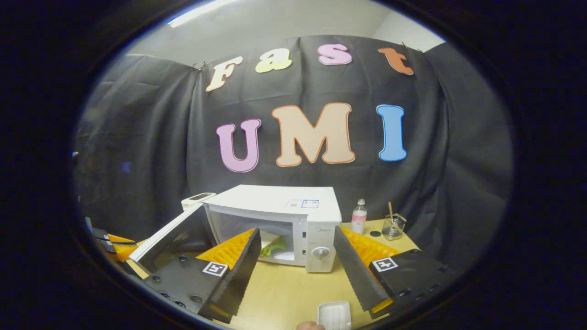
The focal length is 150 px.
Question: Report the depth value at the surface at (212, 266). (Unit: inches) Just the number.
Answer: 2.4

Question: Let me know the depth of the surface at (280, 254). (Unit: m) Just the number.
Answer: 0.410

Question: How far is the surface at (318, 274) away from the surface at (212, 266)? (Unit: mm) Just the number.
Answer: 444

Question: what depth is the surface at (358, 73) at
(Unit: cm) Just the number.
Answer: 56.0

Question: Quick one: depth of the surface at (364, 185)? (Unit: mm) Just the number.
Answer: 620

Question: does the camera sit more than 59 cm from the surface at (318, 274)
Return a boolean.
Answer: false

